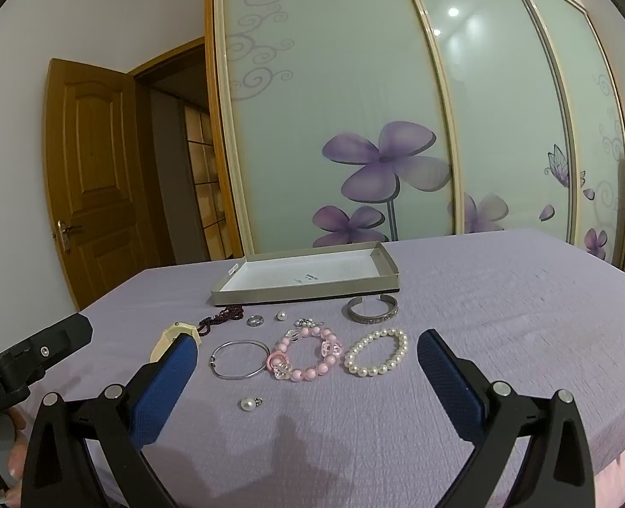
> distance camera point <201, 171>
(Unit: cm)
278.7 centimeters.
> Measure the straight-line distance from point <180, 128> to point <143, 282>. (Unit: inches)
94.2 inches.
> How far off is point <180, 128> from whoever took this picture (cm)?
229.7 centimeters.
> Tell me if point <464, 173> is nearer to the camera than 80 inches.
Yes.
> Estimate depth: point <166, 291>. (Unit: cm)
50.3 centimeters.
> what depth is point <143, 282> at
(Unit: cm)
58.2 centimeters.
